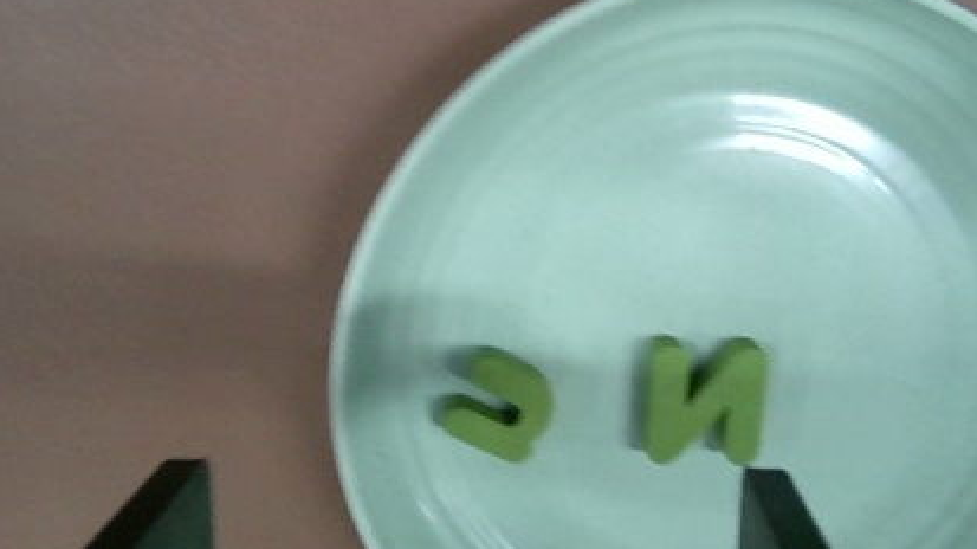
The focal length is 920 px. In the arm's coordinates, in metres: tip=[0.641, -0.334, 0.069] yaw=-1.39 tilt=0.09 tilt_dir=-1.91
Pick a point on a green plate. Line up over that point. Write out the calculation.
Green plate: at (798, 157)
Where the gripper would land: (472, 386)
Gap right in the image ≈ 0.083 m
Gap up in the image ≈ 0.053 m
Image right, in the arm's axes = (cos(yaw), sin(yaw)) = (cos(-1.39), sin(-1.39)) = (0.180, -0.984)
Image up, in the arm's axes = (-sin(yaw), cos(yaw)) = (0.984, 0.180)
Move = gap right × image right + gap up × image up = 0.083 × (0.180, -0.984) + 0.053 × (0.984, 0.180) = (0.067, -0.072) m
New position = tip + move = (0.641, -0.334) + (0.067, -0.072) = (0.708, -0.406) m
Distance to move = √(0.067² + (-0.072)²) = 0.098 m
Lined up already (within 0.02 m)? 0.098 ≥ 0.02, so no
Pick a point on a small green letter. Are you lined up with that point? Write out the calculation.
Small green letter: at (687, 403)
Where the gripper would land: (472, 386)
Gap right in the image ≈ 0.053 m
Gap up in the image ≈ -0.008 m
Image right, in the arm's axes = (cos(yaw), sin(yaw)) = (cos(-1.39), sin(-1.39)) = (0.180, -0.984)
Image up, in the arm's axes = (-sin(yaw), cos(yaw)) = (0.984, 0.180)
Move = gap right × image right + gap up × image up = 0.053 × (0.180, -0.984) + (-0.008) × (0.984, 0.180) = (0.002, -0.054) m
New position = tip + move = (0.641, -0.334) + (0.002, -0.054) = (0.643, -0.388) m
Distance to move = √(0.002² + (-0.054)²) = 0.054 m
Lined up (within 0.02 m)? 0.054 ≥ 0.02, so no
